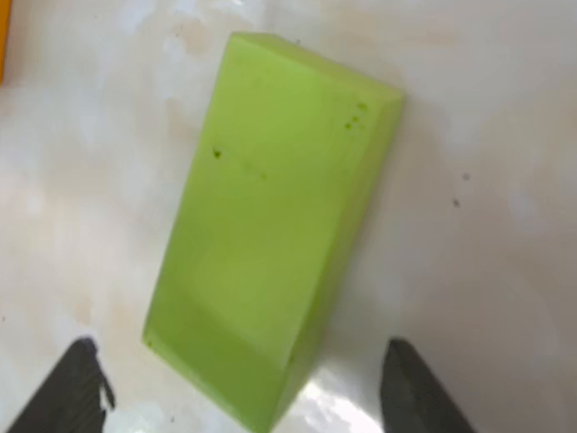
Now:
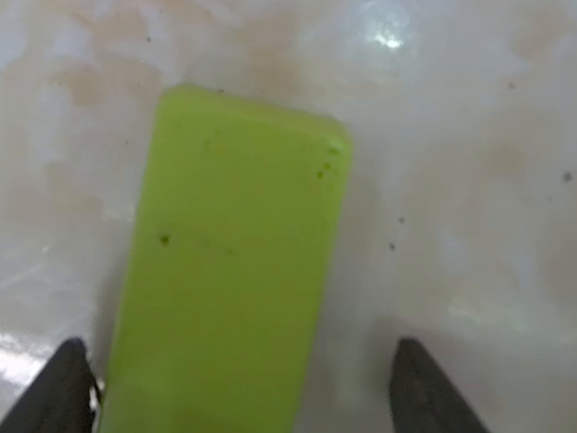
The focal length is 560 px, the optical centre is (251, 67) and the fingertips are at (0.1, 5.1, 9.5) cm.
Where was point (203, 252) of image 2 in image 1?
[244, 171]
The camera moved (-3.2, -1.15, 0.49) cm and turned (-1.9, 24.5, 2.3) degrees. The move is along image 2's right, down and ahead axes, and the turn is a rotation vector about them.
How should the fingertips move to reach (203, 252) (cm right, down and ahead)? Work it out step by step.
In image 1: (244, 171)
Lens distortion: small
Corrected for the turn = (244, 171) rotated by (1.9, -24.5, -2.3) degrees = (-7, 167)
Disparity in x = -7 - 203 = -210 px
Pixels from centre = -7 - 251 = -258 px
Depth = (focal length * move right - pixels from centre * move ahead) / disparity = (560 * (-3.2) - (-258) * 0.49) / (-210) = (-1792 - (-126.42)) / (-210) = -1665.58 / (-210) = 7.9 cm
Right of the camera ~ -0.7 cm
Down from the camera ~ 2.4 cm
From the fingertips = (right, down, depth) - fingertips = (-0.7, 2.4, 7.9) - (0.1, 5.1, 9.5) = (-0.8, -2.7, -1.6) cm
Is that point where the fingertips would close? no
